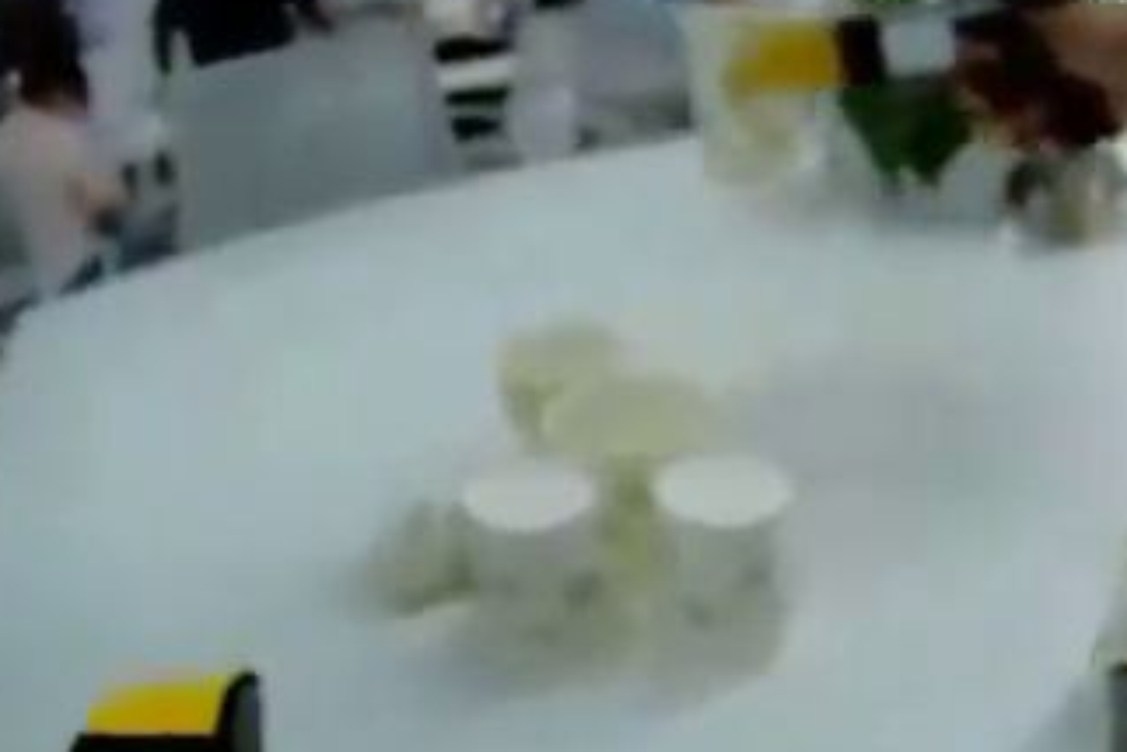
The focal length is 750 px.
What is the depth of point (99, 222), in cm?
165.9
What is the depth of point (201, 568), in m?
0.347
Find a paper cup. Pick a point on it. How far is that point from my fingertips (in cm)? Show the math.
Where the fingertips would meet: pixel (645, 647), depth ≈ 12.4 cm
Paper cup: pixel (526, 512), depth ≈ 27.0 cm
Forward = object depth - fingertip depth = 27.0 - 12.4 = 14.6 cm
Right of the fingertips ≈ -4.7 cm
Down from the fingertips ≈ 0.6 cm
Total distance = sqrt(forward^2 + right^2 + down^2) = sqrt(14.6^2 + (-4.7)^2 + 0.6^2) = 15.3 cm
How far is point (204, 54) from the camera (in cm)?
188.1
